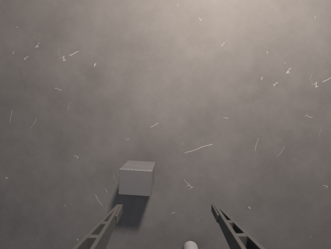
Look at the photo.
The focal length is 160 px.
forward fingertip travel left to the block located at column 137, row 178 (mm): 75
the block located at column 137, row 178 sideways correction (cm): left: 3.8
